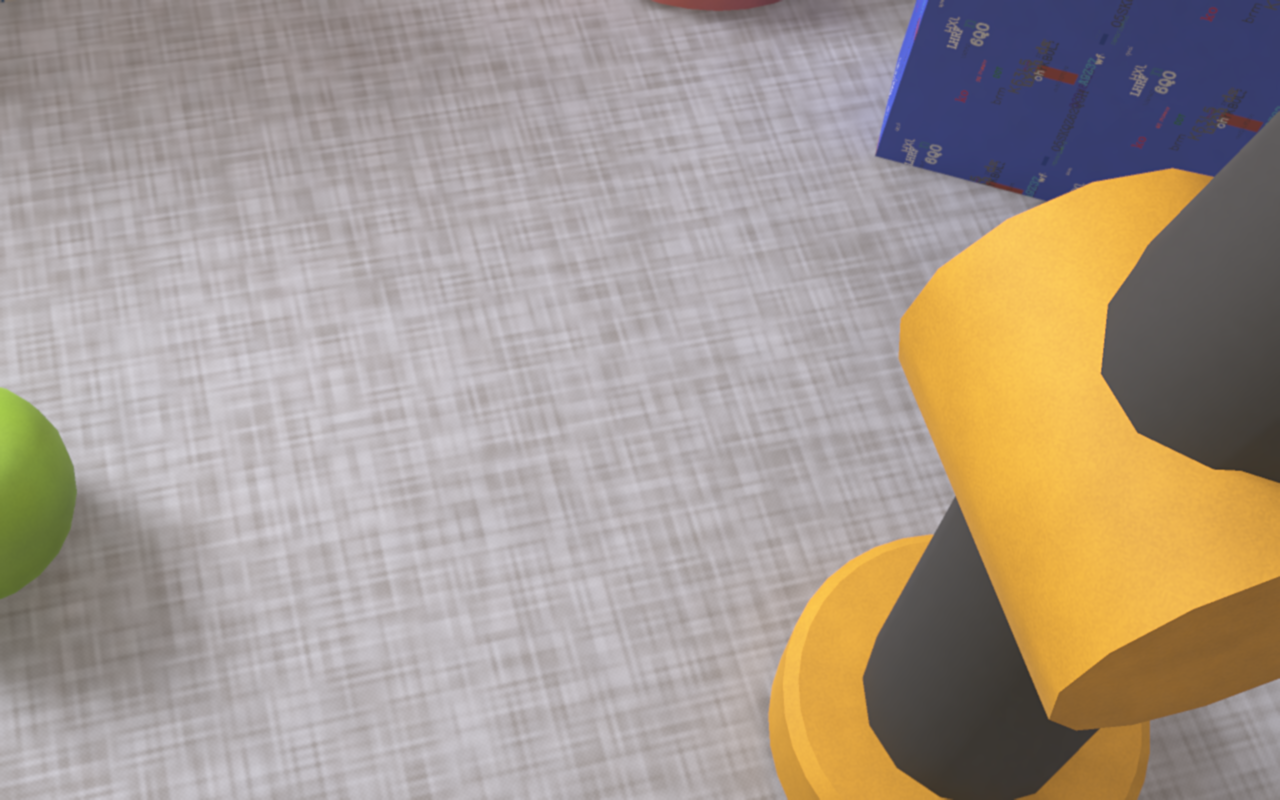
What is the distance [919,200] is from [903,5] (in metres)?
0.100

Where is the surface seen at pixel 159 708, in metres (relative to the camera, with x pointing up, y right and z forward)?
(-0.094, -0.146, 0.510)

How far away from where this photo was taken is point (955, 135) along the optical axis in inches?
24.61

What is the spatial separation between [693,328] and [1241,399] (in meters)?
0.303

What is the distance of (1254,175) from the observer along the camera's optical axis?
0.305 m

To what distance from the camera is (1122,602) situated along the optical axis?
0.323 meters

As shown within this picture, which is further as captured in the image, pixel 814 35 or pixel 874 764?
pixel 814 35

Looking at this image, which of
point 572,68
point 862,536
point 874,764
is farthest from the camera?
point 572,68

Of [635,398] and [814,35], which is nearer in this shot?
[635,398]

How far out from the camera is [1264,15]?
1.780ft

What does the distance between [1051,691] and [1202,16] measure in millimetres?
294

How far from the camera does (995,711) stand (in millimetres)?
426

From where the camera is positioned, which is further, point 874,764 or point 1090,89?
point 1090,89

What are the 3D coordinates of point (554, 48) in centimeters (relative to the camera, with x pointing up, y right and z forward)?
(13.8, -3.4, 65.9)

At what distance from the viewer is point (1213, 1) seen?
0.543 meters

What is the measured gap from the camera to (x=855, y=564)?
1.704ft

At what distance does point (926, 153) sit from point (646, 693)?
0.241 meters

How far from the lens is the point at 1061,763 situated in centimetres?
46.1

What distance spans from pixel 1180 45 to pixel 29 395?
40.3 centimetres

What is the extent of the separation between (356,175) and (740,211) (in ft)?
0.470

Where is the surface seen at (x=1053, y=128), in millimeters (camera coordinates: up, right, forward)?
(99, 150, 609)

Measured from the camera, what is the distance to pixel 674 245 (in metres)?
0.616

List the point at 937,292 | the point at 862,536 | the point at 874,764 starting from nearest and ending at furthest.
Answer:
the point at 937,292
the point at 874,764
the point at 862,536
